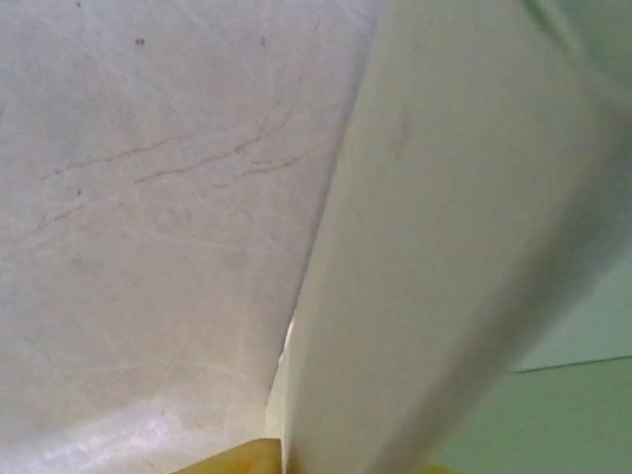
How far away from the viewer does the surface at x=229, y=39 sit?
0.096 m
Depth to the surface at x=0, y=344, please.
0.089 m
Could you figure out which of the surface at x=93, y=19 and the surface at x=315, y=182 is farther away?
the surface at x=315, y=182
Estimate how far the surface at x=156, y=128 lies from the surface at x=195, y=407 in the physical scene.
0.054 m
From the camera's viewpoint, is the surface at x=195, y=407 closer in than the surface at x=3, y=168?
no
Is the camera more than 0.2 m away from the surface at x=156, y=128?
no
